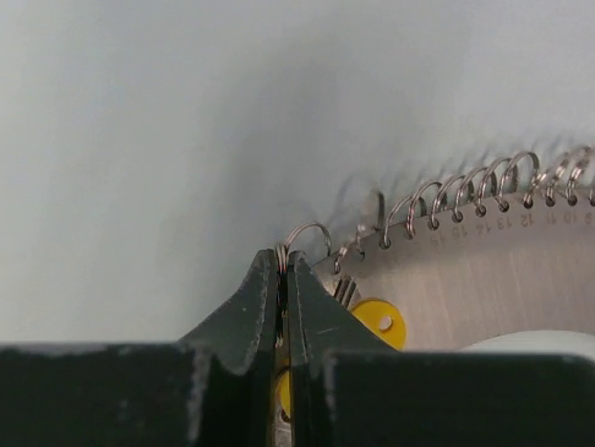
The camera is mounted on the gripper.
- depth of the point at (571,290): 193 millimetres.
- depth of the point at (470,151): 181 millimetres.
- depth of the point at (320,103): 172 millimetres.
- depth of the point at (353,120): 174 millimetres.
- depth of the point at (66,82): 159 millimetres.
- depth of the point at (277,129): 170 millimetres.
